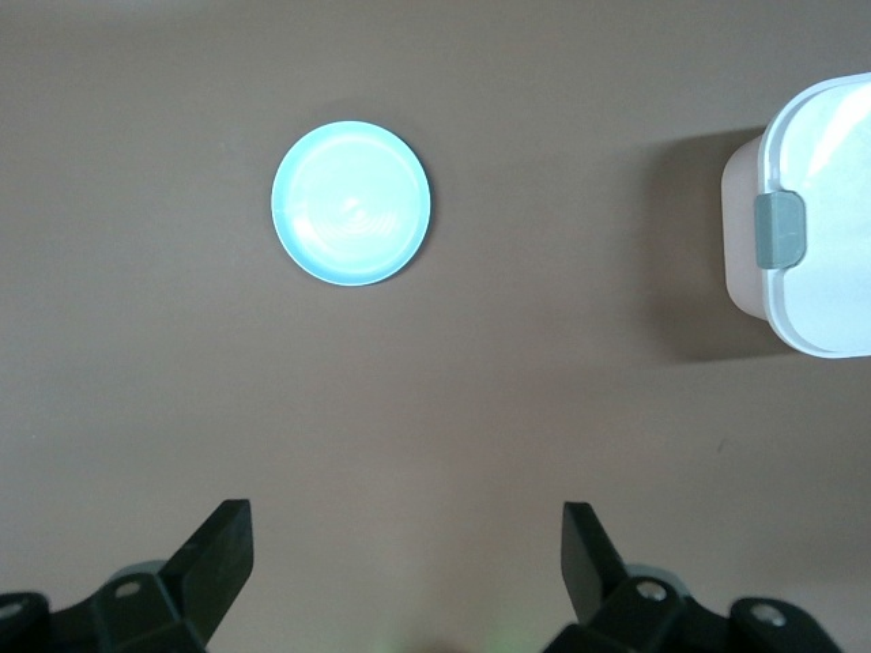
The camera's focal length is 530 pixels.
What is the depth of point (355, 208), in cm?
61.6
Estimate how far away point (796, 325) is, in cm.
46.1
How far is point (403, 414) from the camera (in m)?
0.654
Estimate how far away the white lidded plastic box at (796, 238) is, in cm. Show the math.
Physical size ≈ 21.9 cm
Endpoints: (796, 95), (796, 350)
Apparent size = 350 - 95 = 255 px
Depth = focal length · physical size / apparent size = 530 · 21.9 / 255 = 45.5 cm
